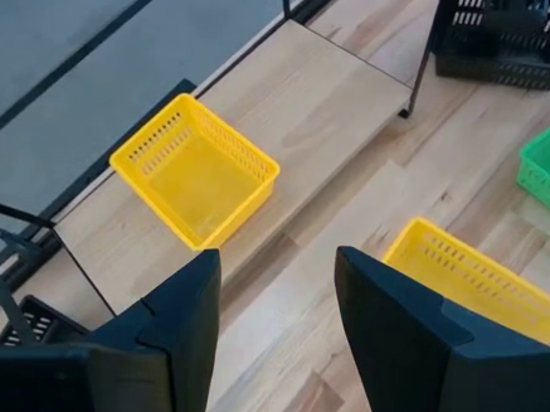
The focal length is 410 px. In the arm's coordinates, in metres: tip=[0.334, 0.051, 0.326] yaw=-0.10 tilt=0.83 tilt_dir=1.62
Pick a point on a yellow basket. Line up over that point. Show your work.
Yellow basket: at (194, 168)
Where the gripper would land: (306, 363)
Offset right in the image: about -0.114 m
Offset up in the image: about 0.212 m
Image right, in the arm's axes = (cos(yaw), sin(yaw)) = (cos(-0.10), sin(-0.10)) = (0.995, -0.100)
Image up, in the arm's axes = (-sin(yaw), cos(yaw)) = (0.100, 0.995)
Move = offset right * image right + offset up * image up = -0.114 * (0.995, -0.100) + 0.212 * (0.100, 0.995) = (-0.092, 0.222) m
Target = tip + move = (0.334, 0.051) + (-0.092, 0.222) = (0.242, 0.273) m
Length of the move = sqrt((-0.092)^2 + 0.222^2) = 0.240 m
Lined up before the move (within 0.02 m)? 0.240 >= 0.02, so no
